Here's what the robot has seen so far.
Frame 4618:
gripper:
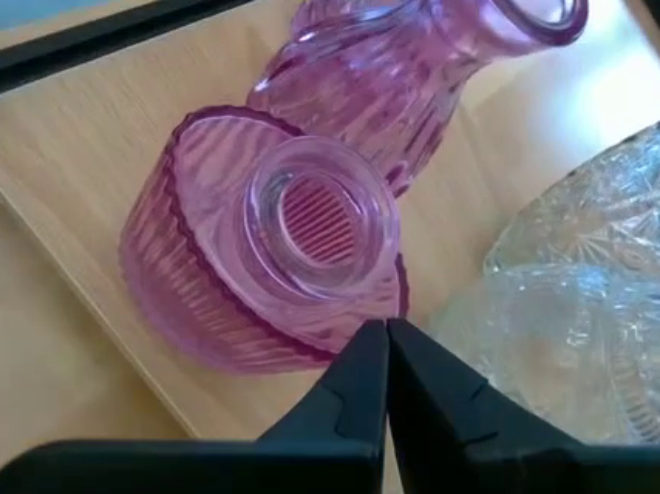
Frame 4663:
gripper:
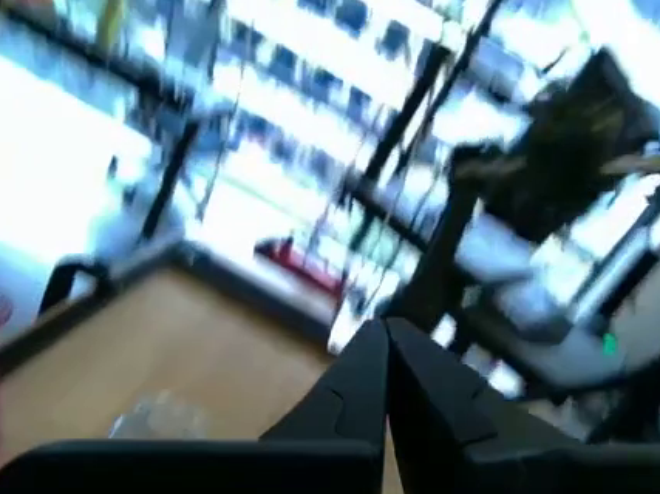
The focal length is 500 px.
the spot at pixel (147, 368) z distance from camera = 57 centimeters.
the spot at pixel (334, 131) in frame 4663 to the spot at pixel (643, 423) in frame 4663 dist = 259 centimeters.
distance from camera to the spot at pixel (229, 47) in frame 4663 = 295 centimeters.
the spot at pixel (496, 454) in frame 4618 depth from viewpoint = 5 centimeters.
